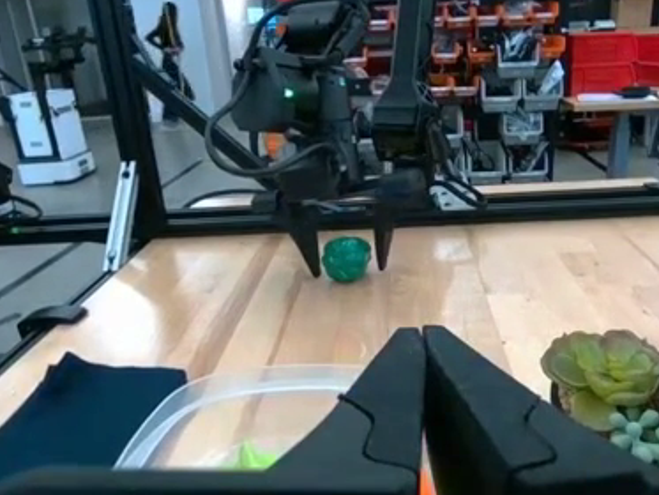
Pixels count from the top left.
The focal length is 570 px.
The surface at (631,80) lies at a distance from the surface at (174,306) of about 202.8cm.
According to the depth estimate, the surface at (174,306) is 58.2cm from the camera.
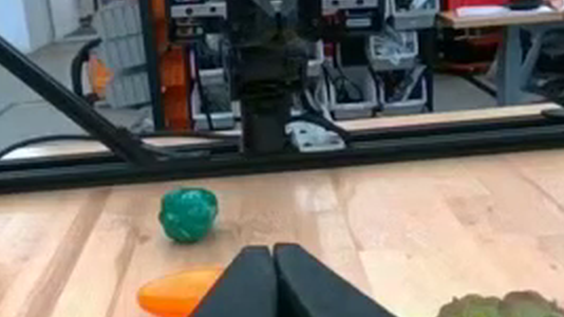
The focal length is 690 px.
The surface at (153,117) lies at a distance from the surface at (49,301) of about 174.0cm.
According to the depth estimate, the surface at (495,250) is 54.0cm from the camera.
